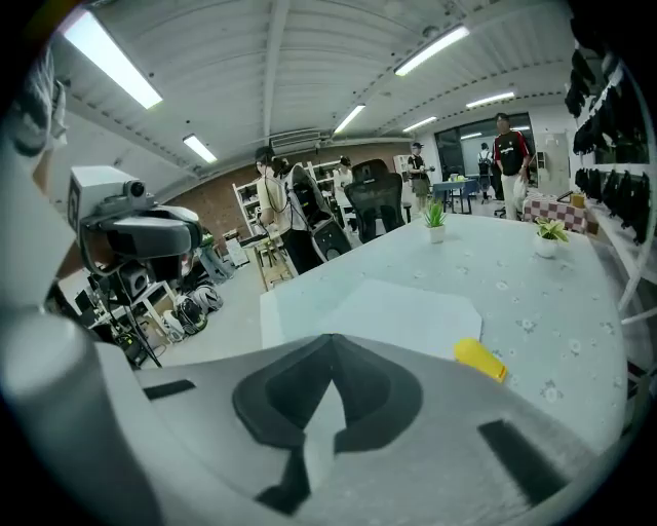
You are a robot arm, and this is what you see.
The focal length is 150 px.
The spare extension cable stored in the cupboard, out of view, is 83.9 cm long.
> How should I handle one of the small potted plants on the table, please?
Please grip it gently by its white pot and keep it upright, so the leaves aren't crushed.
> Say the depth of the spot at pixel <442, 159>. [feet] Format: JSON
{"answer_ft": 13.9}
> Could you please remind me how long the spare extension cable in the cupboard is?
83.9 cm
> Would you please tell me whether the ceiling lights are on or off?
The ceiling lights are on.
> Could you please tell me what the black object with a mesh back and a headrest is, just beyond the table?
An office chair
